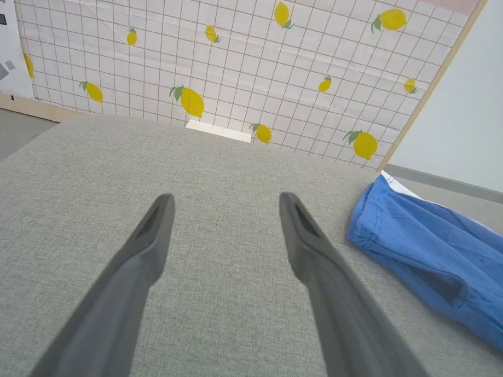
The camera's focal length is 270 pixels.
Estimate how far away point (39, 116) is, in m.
1.026
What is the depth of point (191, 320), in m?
0.182
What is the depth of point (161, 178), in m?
0.300
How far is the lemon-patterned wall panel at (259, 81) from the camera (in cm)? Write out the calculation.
True size ≈ 129.5 cm
Endpoints: (33, 81), (437, 81)
Size in pixels = 437 − 33 = 404 px
Distance = focal length × true size / size in pixels = 270 × 129.5 / 404 = 86.5 cm
